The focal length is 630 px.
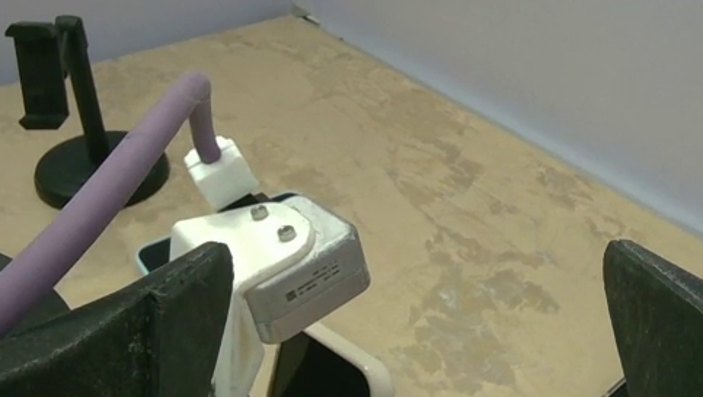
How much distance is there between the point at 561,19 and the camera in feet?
2.056

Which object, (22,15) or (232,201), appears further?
(22,15)

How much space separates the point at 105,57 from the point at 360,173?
39.8cm

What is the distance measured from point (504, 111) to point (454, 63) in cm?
9.1

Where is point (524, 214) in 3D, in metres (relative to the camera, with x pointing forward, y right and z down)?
(0.587, 0.165, 0.015)

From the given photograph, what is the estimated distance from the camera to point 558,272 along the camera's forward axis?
525mm

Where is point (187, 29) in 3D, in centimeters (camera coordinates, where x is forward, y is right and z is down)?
(87.7, -21.9, -22.8)

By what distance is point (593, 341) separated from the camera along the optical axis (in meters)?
0.467

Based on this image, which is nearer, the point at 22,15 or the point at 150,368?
the point at 150,368

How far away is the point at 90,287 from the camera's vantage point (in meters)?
0.499

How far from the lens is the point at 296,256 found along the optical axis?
0.197m

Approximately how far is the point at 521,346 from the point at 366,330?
0.382 feet

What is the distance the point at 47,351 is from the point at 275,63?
74.6 cm

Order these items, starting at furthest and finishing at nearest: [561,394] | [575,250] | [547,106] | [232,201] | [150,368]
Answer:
[547,106], [575,250], [561,394], [232,201], [150,368]

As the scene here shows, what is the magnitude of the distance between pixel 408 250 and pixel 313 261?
34.9 centimetres

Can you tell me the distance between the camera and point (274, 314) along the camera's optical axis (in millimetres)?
197

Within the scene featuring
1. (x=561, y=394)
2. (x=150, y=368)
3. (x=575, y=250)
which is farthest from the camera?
(x=575, y=250)

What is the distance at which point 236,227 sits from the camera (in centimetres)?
20.9

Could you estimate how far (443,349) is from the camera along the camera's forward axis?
45.8 cm

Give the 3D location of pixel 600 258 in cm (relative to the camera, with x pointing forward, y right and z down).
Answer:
(54.2, 22.1, 5.3)

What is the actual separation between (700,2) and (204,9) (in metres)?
0.626

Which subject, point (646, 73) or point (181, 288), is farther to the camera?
point (646, 73)

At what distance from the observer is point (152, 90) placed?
0.738m
